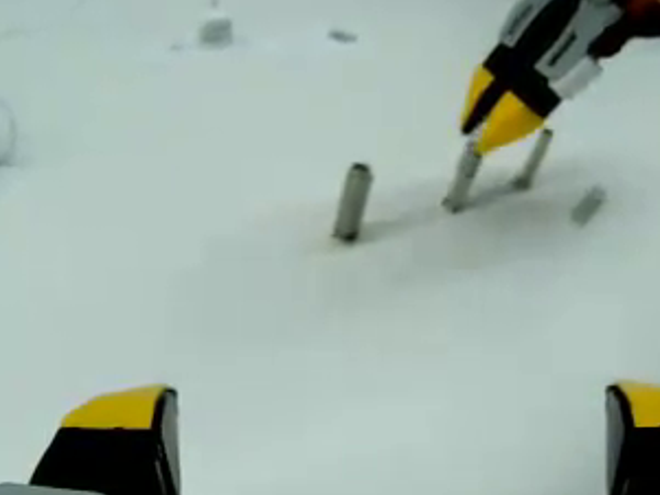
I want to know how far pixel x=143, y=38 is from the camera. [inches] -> It's roughly 18.5 in from the lens.
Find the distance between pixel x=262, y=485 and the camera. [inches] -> It's 7.5 in away.
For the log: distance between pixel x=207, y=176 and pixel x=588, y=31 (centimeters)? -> approx 27.2 cm
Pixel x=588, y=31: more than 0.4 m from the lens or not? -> No.
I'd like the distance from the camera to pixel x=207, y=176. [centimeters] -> Maybe 32.6 cm.
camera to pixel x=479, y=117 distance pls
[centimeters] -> 29.5 cm or so.
